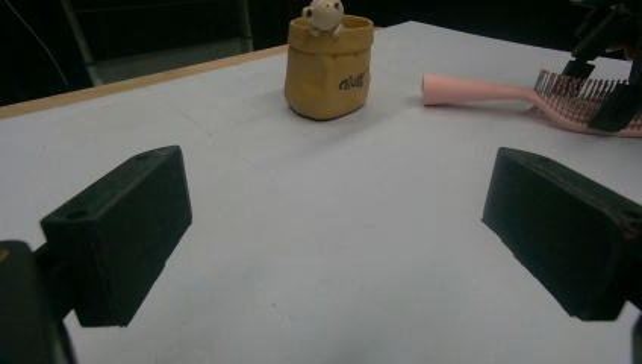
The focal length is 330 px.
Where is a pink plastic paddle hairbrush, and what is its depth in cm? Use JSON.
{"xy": [567, 97], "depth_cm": 31.0}
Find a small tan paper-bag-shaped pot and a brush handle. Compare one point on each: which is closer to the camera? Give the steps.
Small tan paper-bag-shaped pot: at (329, 59), depth ≈ 27.0 cm
Brush handle: at (444, 90), depth ≈ 31.9 cm
Comparison: 27.0 < 31.9
Closer to the camera: small tan paper-bag-shaped pot
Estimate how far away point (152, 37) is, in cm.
152.2
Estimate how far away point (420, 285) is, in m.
0.16
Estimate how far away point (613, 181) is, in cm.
23.4
